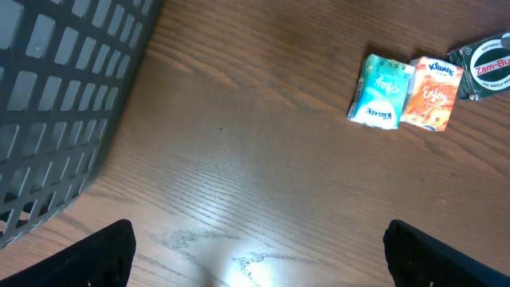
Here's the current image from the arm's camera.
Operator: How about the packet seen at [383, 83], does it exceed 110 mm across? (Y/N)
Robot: N
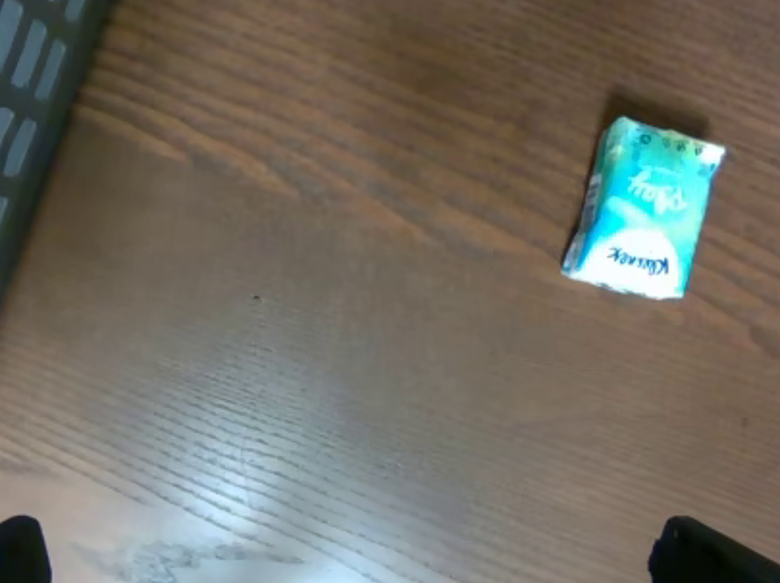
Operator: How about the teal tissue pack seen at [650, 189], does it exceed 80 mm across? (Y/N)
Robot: N
